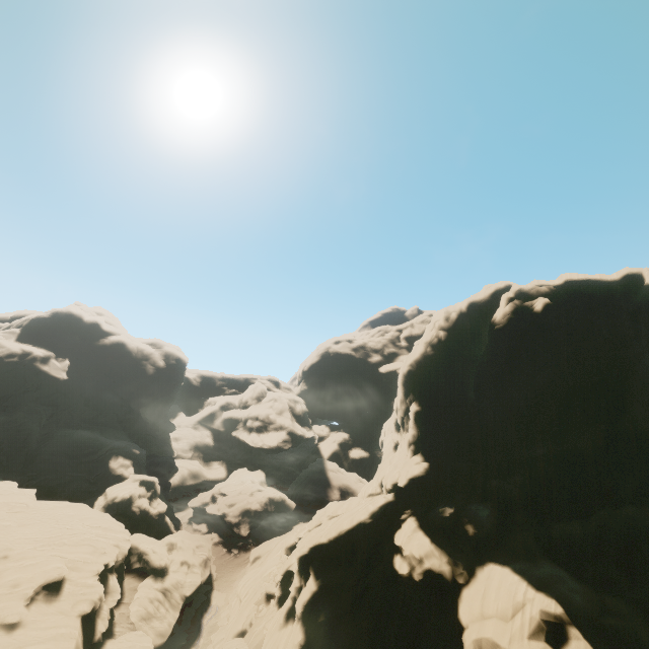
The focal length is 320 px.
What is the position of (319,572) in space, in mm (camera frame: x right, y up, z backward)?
(-405, -22003, -28797)

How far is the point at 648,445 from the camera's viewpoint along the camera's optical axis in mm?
26594

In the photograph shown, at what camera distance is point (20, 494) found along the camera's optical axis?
3834cm

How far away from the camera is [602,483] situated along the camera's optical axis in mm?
27438

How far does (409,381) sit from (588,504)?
17.8m

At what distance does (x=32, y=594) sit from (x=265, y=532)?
1554 inches

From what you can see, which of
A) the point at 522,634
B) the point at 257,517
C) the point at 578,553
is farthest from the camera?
the point at 257,517

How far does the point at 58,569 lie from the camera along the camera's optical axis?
1135 inches

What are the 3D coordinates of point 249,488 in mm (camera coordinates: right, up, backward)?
(-15045, -33057, -65500)

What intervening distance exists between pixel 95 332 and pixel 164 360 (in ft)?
51.0

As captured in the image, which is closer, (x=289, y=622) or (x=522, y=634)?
(x=522, y=634)

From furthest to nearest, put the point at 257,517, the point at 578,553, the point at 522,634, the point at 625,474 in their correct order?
the point at 257,517
the point at 625,474
the point at 578,553
the point at 522,634

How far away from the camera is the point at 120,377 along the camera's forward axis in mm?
70875

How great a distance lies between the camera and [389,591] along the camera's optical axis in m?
26.8

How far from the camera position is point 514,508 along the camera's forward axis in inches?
1150

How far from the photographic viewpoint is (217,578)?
47344 millimetres

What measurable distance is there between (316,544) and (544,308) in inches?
1170

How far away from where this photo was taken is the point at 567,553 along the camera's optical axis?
24.5m

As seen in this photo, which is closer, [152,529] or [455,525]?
[455,525]

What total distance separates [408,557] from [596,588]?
12.5 m

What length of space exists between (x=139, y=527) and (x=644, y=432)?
6125cm

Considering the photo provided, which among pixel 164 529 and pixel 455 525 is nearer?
pixel 455 525

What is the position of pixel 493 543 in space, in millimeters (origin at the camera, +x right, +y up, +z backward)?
(13975, -18088, -26859)
